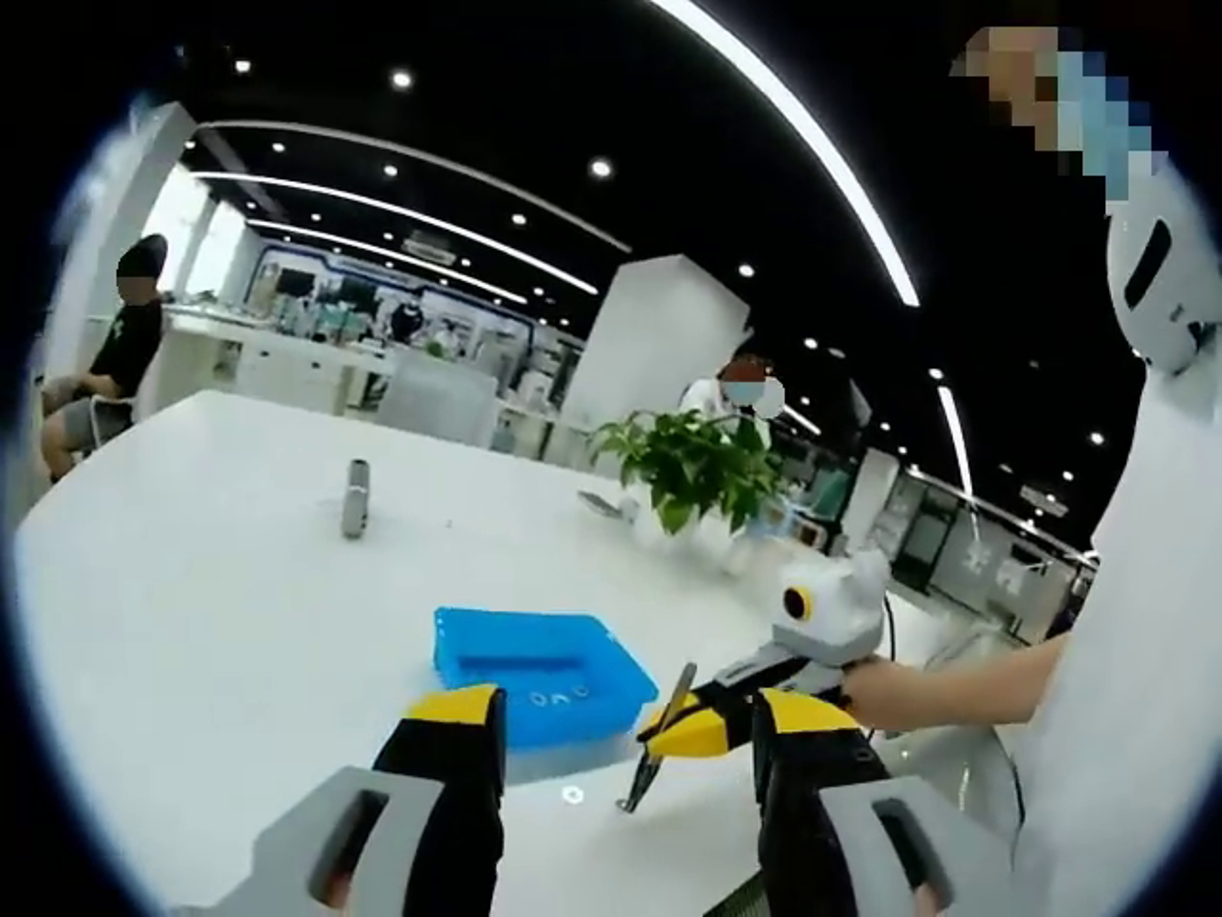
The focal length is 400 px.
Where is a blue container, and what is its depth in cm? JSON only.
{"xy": [575, 686], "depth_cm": 35.0}
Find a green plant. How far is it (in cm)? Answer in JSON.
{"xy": [697, 463], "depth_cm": 73.6}
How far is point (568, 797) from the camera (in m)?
0.23
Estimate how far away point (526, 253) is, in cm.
418.7
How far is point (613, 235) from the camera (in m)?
3.29
